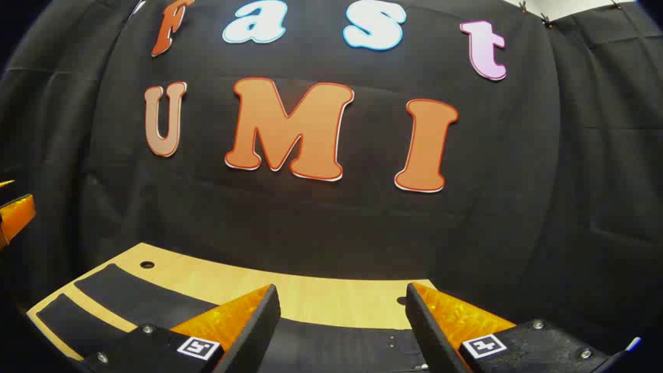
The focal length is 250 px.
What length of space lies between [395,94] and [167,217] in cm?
90.9

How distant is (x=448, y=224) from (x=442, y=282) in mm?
277

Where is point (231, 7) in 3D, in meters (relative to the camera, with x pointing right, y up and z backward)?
(-0.351, 0.691, -0.582)

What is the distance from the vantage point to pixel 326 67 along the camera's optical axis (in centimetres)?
62.9

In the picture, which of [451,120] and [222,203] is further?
[222,203]

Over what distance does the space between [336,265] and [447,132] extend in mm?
585

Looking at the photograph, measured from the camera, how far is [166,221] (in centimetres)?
77.6

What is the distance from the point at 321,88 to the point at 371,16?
0.33 metres

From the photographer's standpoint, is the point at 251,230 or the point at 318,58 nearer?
the point at 318,58

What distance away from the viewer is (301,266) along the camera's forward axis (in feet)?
2.55

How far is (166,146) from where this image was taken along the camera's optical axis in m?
0.72

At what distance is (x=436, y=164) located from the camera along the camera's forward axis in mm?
679

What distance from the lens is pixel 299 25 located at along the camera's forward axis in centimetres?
60.0

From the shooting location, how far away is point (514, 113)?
63.8 cm

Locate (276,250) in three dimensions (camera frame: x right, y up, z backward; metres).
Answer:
(-0.179, -0.237, -0.767)

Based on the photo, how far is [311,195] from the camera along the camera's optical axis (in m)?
0.71

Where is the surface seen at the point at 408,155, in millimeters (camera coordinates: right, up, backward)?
(220, 100, -675)

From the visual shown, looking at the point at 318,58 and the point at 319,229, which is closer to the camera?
the point at 318,58

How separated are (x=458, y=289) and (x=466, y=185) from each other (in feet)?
1.56

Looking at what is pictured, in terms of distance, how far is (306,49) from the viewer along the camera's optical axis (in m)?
0.62

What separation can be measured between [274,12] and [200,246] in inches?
36.85
